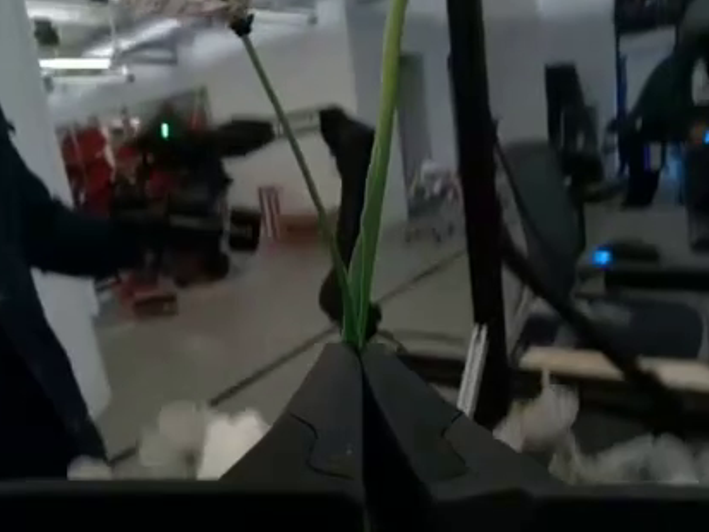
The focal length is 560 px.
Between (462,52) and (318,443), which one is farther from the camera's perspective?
(462,52)

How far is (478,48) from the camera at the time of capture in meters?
0.722

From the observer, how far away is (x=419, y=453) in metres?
0.067

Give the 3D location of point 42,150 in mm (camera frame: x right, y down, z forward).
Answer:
(-1514, -562, 2566)

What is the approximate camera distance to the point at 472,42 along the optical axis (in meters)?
0.718

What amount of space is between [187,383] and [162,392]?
0.148 metres

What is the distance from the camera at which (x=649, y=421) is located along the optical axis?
0.711 m

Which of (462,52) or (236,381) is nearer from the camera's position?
(462,52)

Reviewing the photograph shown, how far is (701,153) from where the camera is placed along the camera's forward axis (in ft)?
1.237

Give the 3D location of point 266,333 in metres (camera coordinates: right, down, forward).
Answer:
(-0.587, 0.450, 3.663)

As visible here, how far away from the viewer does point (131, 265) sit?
2.349 ft

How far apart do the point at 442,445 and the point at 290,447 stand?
0.058 feet

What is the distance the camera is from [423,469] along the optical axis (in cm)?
6.5

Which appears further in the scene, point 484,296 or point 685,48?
point 484,296

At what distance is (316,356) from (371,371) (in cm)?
321.2

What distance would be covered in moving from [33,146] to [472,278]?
2.499 meters

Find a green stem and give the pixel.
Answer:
[378,148]

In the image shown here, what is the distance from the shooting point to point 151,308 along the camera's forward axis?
4552 mm
